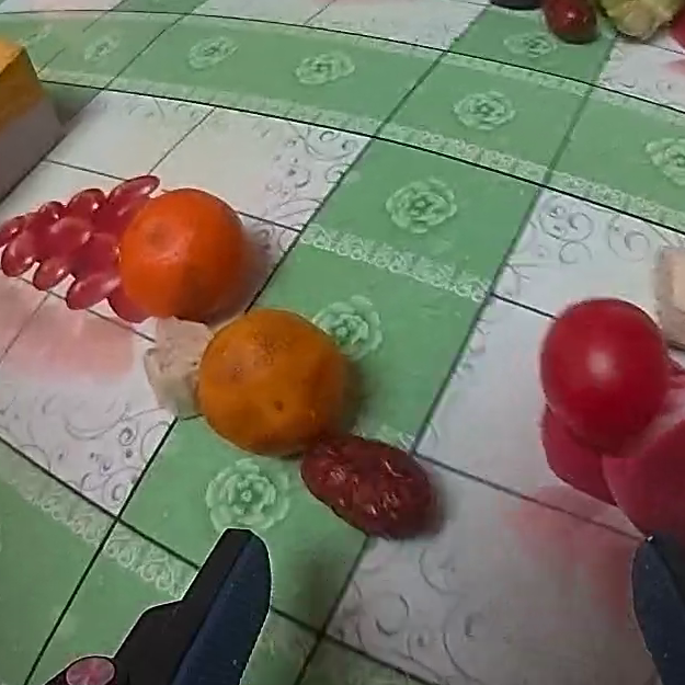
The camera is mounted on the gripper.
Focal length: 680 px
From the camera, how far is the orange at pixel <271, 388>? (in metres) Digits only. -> 0.132
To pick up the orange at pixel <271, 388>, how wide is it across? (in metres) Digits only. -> 0.032
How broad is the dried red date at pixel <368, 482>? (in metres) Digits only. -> 0.018
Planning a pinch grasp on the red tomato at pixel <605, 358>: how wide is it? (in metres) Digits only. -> 0.029
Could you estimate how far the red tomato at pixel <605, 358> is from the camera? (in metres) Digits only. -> 0.136
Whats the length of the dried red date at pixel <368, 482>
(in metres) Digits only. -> 0.029
